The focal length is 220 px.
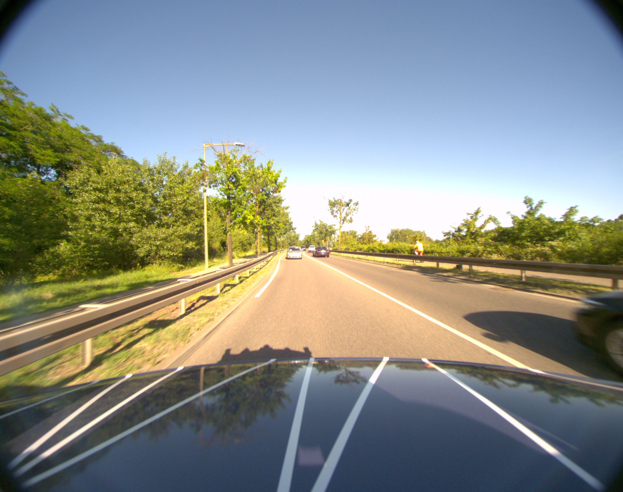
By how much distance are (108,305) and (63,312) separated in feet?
2.75

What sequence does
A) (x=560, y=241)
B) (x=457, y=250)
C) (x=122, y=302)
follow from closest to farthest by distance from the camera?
1. (x=122, y=302)
2. (x=560, y=241)
3. (x=457, y=250)

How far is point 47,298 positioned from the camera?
21.4 feet

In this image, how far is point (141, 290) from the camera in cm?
801

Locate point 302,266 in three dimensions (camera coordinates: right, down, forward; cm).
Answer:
(-79, 136, 1672)

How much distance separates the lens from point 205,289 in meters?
5.10

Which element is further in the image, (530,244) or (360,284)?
(530,244)

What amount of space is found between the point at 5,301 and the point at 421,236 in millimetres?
33081

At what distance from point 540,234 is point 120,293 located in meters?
19.8

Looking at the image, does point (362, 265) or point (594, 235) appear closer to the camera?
point (594, 235)

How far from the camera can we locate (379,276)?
1093cm

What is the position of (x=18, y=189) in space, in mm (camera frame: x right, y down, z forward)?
(-15621, -3116, 11627)

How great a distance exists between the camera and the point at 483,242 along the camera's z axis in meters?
14.6

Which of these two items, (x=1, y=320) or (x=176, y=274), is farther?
(x=176, y=274)

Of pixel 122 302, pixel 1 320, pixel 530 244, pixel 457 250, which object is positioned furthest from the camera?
pixel 457 250

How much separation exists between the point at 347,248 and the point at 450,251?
89.3 feet

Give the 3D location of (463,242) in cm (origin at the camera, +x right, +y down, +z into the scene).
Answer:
(1165, -46, 1693)

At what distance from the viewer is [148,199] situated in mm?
13082

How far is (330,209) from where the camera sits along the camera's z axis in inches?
1302

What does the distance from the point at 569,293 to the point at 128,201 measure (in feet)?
60.9

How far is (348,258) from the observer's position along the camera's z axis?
2392cm

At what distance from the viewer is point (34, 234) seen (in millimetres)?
7390

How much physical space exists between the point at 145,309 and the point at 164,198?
1441 cm
